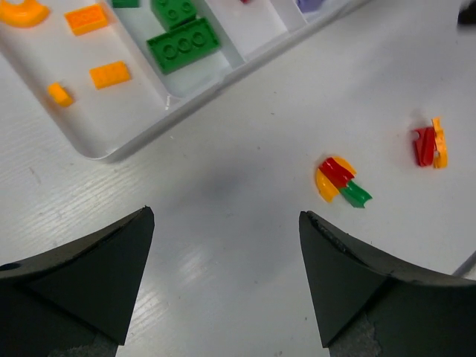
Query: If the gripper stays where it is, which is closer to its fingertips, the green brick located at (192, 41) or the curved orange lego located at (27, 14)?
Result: The green brick.
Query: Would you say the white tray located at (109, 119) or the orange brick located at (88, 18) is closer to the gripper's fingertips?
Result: The white tray.
